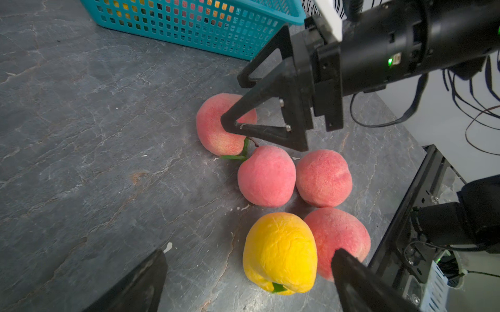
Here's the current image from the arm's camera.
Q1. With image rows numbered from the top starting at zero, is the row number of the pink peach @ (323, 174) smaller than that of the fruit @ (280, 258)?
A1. Yes

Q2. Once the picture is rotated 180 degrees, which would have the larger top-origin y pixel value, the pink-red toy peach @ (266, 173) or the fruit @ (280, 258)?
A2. The pink-red toy peach

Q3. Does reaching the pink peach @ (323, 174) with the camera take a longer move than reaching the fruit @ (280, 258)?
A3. Yes

